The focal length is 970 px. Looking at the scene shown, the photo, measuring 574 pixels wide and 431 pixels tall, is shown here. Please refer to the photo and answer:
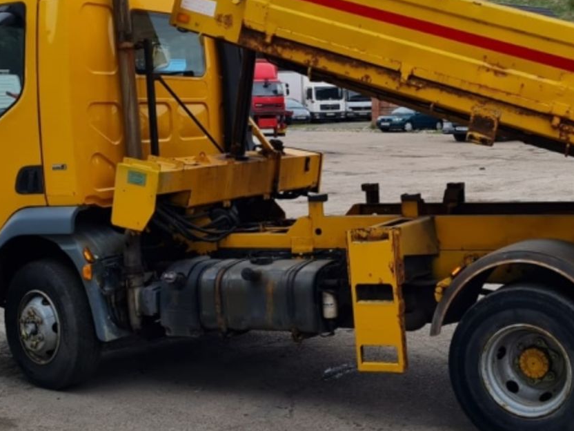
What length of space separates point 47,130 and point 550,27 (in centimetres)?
316

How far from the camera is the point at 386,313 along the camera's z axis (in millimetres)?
5267

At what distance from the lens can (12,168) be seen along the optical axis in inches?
250

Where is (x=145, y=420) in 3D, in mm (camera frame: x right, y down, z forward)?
(-803, 1173, 5829)

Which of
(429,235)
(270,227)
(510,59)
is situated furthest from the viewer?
(270,227)

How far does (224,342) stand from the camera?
299 inches

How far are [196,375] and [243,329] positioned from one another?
0.89m

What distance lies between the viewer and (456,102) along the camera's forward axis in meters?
4.88

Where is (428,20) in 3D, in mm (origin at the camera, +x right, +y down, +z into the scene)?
(722, -994, 4849)

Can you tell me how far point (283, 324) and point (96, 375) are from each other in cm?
170

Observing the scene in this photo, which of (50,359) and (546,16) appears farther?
(50,359)

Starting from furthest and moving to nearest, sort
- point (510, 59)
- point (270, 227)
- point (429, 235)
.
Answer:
point (270, 227)
point (429, 235)
point (510, 59)

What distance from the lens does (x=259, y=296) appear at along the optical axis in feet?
19.3

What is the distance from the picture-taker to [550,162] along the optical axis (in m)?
22.8

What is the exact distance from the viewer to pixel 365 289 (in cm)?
530

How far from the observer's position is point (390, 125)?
129ft

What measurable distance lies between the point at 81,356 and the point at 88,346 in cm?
8

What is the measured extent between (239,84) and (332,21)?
78.2 inches

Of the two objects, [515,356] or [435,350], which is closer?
[515,356]

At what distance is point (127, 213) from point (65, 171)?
0.49m

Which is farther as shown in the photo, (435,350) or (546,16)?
(435,350)

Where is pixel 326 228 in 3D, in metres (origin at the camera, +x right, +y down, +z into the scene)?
(0.25, 0.08, 5.94)

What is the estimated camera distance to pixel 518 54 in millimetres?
4669
